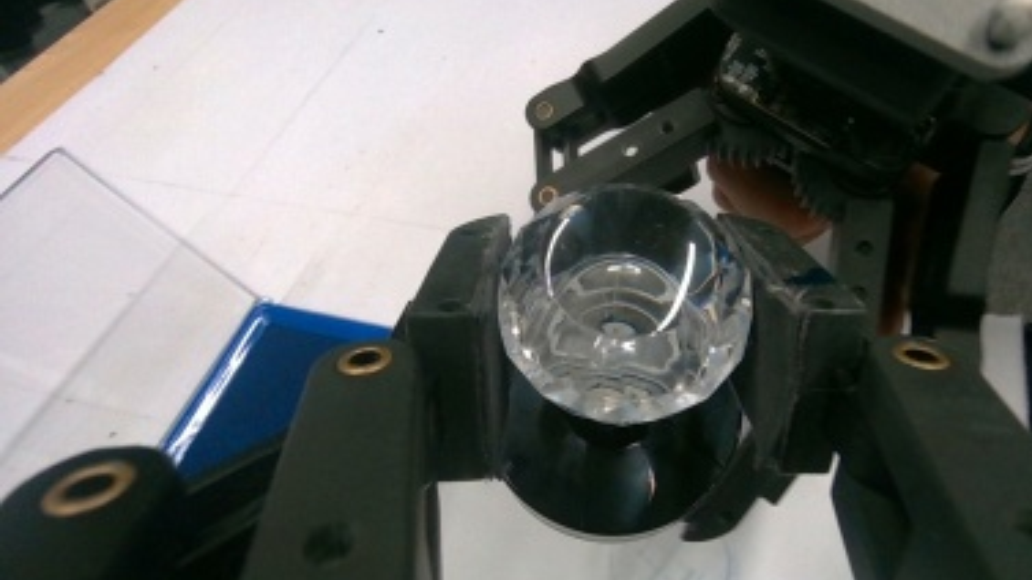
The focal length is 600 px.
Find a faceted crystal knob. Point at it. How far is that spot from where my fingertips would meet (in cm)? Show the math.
Where the fingertips would meet: pixel (607, 278), depth ≈ 10.8 cm
Faceted crystal knob: pixel (622, 274), depth ≈ 9.0 cm
Ahead = object depth − fingertip depth = 9.0 − 10.8 = -1.8 cm
Right of the fingertips ≈ 0.2 cm
Down from the fingertips ≈ 0.0 cm
Straight-line distance = √(ahead² + right² + down²) = √((-1.8)² + 0.2² + 0.0²) = 1.8 cm
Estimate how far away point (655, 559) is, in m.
0.196
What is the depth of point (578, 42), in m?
0.365
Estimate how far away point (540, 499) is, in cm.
10.2
